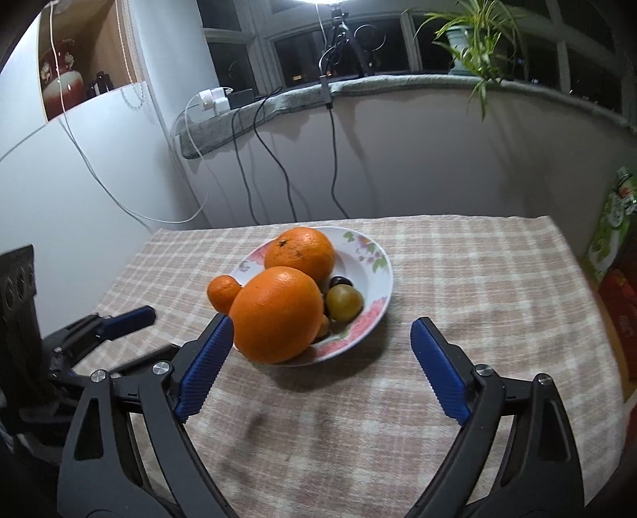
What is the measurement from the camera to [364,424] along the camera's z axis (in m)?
0.146

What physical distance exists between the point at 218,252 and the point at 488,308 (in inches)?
14.83

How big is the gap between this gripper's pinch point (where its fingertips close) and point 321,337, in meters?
0.087

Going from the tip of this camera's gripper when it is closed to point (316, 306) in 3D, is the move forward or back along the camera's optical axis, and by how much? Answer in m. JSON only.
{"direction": "forward", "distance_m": 0.041}

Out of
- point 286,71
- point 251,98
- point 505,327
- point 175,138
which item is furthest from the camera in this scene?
point 286,71

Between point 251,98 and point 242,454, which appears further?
point 251,98

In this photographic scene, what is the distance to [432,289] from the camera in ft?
0.756

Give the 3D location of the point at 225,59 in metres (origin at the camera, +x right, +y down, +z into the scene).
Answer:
(-0.404, -0.819, 0.745)

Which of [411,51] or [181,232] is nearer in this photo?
[181,232]

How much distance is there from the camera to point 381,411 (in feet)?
0.498

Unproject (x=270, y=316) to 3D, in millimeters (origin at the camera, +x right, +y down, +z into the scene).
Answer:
(-32, 41, 152)

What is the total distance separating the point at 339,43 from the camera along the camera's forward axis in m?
0.364

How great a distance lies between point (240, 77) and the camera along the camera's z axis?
876mm

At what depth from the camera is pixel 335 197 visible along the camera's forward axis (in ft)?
1.781

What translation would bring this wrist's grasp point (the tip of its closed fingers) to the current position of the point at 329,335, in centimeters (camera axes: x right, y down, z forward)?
(0.7, 3.6, 7.6)

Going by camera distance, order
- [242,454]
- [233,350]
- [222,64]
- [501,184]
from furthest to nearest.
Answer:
[222,64], [501,184], [233,350], [242,454]

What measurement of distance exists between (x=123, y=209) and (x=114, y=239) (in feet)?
0.240

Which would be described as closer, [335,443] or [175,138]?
[335,443]

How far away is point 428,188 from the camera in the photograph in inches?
18.38

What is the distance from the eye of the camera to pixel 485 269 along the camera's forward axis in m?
0.229

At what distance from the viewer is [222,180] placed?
0.585 meters

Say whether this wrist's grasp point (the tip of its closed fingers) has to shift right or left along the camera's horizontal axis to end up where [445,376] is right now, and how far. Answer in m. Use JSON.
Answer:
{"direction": "right", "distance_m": 0.044}

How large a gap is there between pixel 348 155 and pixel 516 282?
385mm

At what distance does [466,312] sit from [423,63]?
1.129 m

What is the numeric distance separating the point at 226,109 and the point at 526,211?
0.735 meters

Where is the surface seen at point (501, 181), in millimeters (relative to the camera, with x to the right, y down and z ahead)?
(382, -149, 400)

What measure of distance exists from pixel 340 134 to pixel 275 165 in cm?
16.8
